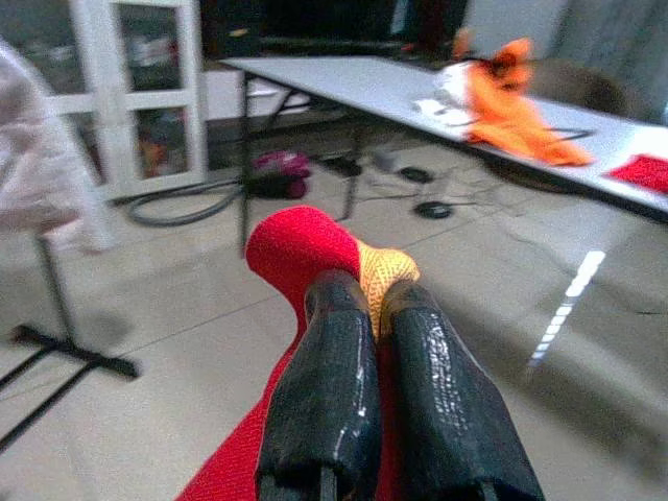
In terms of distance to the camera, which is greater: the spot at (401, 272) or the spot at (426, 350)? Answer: spot at (401, 272)
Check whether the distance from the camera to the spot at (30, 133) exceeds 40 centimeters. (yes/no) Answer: Yes.
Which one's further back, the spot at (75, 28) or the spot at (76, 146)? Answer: spot at (75, 28)
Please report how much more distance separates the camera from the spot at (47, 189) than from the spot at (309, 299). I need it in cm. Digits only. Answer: 64.5
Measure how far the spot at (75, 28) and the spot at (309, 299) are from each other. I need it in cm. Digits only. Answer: 153.9
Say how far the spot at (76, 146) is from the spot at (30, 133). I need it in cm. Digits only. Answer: 6.9
